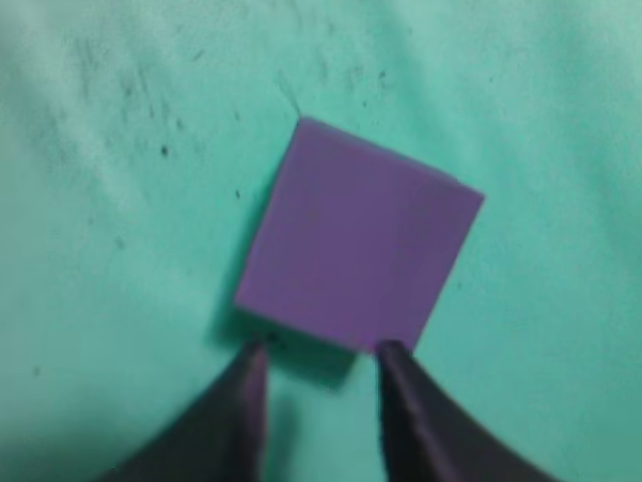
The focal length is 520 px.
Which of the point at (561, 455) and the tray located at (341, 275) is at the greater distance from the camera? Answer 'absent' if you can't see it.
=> absent
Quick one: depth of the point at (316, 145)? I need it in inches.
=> 5.7
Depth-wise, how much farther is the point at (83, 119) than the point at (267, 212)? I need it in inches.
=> 1.9
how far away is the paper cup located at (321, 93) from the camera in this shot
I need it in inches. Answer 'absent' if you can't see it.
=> absent
